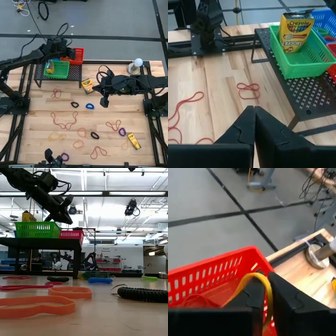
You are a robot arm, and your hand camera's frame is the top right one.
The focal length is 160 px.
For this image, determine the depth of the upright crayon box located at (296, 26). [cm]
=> 37.8
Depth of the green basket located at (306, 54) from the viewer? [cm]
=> 43.3
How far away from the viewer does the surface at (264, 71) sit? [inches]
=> 22.8
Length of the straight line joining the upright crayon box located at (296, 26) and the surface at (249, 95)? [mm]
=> 239
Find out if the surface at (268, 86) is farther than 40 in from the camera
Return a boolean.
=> false
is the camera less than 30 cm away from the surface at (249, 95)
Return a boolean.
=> false
